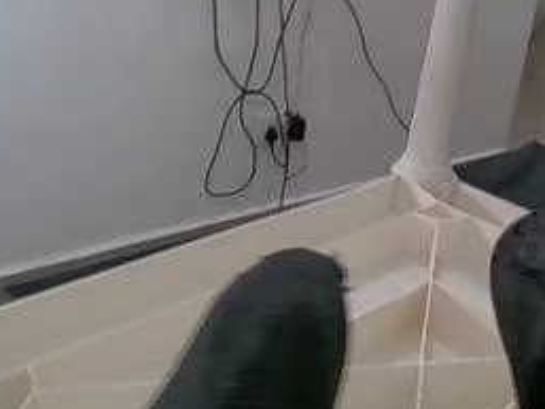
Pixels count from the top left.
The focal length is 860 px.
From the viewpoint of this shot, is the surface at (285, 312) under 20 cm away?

yep

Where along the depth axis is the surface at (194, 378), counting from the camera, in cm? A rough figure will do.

7 cm

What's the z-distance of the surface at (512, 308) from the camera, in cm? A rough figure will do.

8 cm

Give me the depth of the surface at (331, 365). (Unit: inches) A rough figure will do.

3 in

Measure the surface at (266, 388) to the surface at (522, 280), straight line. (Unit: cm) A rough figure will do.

3 cm

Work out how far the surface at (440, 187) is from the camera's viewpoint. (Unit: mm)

654 mm

